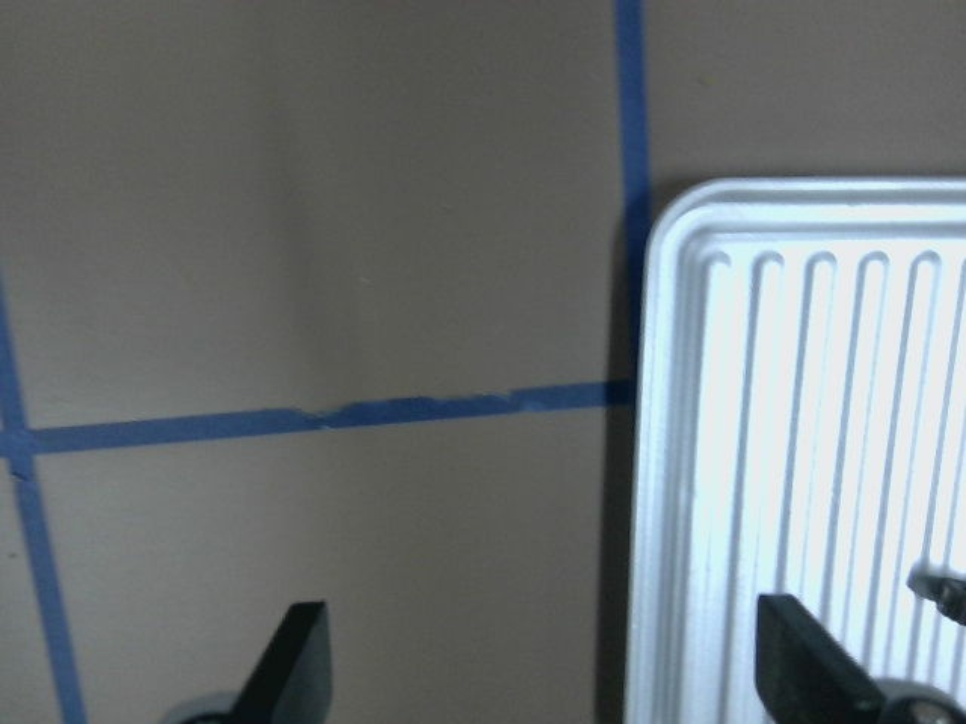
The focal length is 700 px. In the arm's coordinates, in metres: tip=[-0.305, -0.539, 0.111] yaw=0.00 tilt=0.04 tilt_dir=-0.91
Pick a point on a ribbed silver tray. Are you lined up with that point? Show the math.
Ribbed silver tray: at (803, 398)
Spot straight below the gripper: (511, 477)
Offset right in the picture ≈ 0.113 m
Offset up in the picture ≈ 0.029 m
Picture right, in the arm's axes = (cos(yaw), sin(yaw)) = (cos(0.00), sin(0.00)) = (1.000, 0.000)
Picture up, in the arm's axes = (-sin(yaw), cos(yaw)) = (0.000, 1.000)
Move = offset right · picture right + offset up · picture up = 0.113 · (1.000, 0.000) + 0.029 · (0.000, 1.000) = (0.113, 0.029) m
New position = tip + move = (-0.305, -0.539) + (0.113, 0.029) = (-0.192, -0.510) m
Length of the move = √(0.113² + 0.029²) = 0.117 m
Lined up (within 0.02 m)? 0.117 ≥ 0.02, so no
